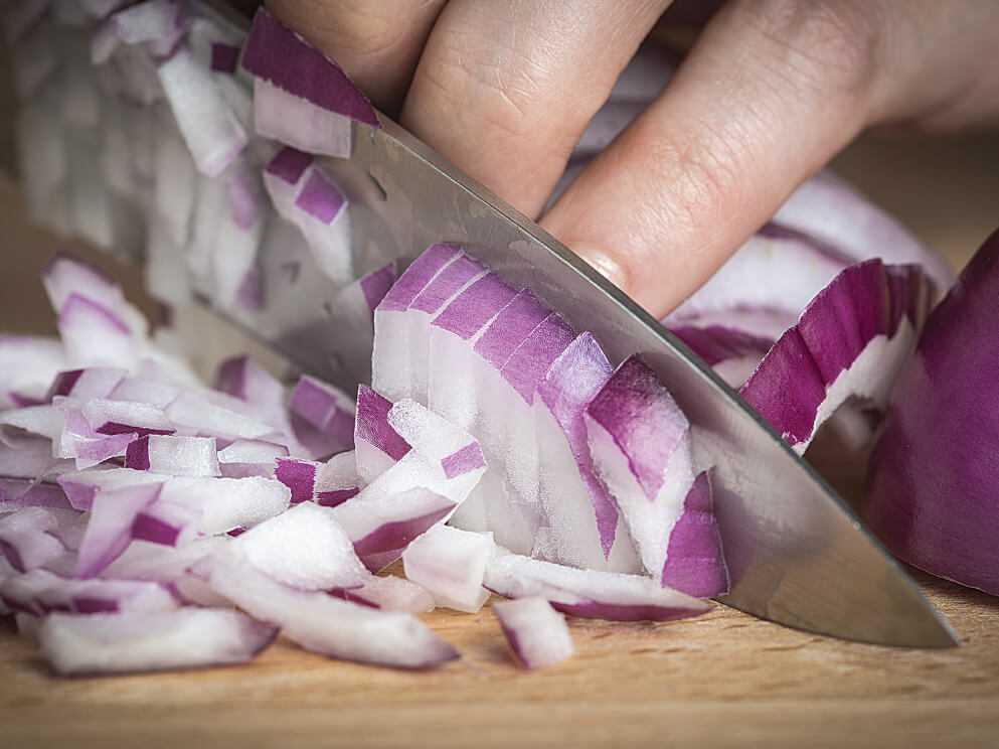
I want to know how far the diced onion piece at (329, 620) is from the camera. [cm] 18.0 cm
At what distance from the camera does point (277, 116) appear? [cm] 22.0 cm
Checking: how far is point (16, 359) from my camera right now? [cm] 24.4 cm
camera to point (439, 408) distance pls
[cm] 20.5 cm
